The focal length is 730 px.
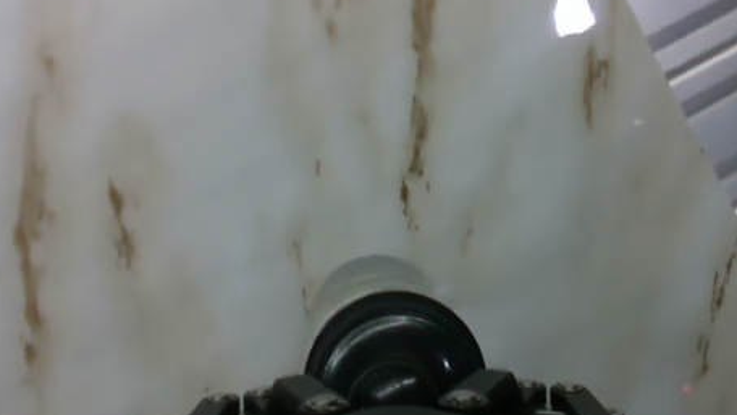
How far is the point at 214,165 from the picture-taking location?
1.222 ft

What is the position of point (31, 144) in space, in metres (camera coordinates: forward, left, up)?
(0.369, 0.165, 0.031)

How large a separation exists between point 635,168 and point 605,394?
4.83 inches

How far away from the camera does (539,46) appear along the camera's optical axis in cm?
37.2

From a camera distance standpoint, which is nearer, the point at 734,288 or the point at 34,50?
the point at 34,50

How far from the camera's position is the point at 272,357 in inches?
15.10

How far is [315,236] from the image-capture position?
14.89 inches

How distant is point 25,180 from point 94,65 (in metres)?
0.066

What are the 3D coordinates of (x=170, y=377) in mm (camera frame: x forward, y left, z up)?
(383, 101, -86)

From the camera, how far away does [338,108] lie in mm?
372

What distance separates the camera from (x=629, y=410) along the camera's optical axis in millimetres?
393

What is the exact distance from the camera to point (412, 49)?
0.370 m

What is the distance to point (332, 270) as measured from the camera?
1.248 ft

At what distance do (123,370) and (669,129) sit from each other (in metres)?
0.309

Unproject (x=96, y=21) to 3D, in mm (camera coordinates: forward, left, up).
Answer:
(364, 133, 91)

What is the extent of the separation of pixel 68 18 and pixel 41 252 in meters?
0.116

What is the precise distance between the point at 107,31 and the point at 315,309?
172mm

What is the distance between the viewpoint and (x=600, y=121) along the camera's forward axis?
0.377 meters

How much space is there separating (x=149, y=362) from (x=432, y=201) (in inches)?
6.53
